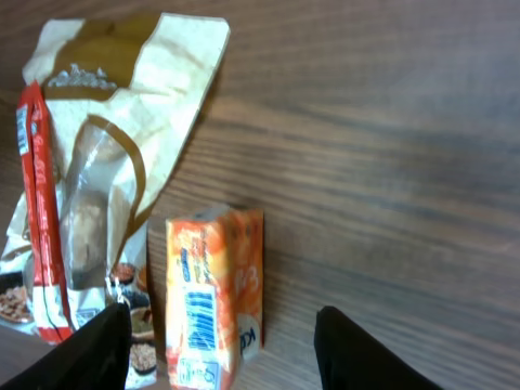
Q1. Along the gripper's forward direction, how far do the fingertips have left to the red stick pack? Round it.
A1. About 3 inches.

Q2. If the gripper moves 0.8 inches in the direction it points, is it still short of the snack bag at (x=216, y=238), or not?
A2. yes

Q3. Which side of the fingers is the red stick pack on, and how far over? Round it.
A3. It's 4 inches left.

